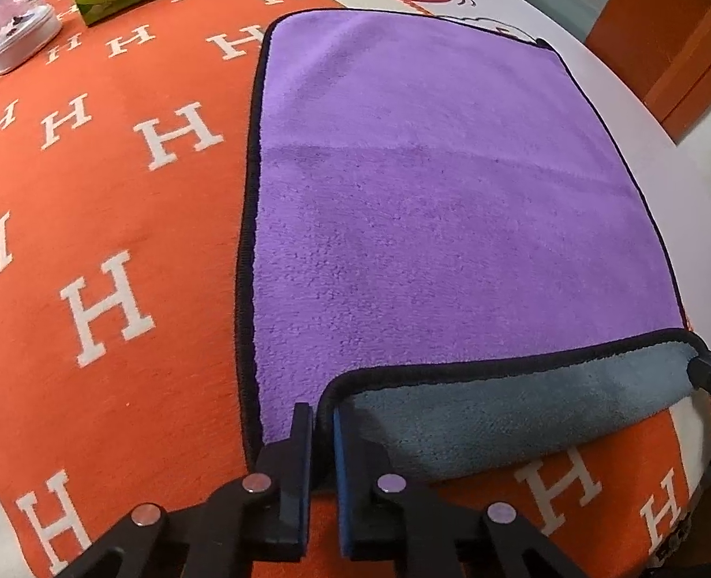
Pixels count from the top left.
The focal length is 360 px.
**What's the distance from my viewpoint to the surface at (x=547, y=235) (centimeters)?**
17.6 cm

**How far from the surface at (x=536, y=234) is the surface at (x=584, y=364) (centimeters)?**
7.2 cm

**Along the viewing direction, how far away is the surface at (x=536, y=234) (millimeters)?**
174 mm

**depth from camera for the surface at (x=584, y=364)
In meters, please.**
0.145 m

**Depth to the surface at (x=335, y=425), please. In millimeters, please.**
109 mm

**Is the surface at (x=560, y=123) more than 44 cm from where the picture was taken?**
no

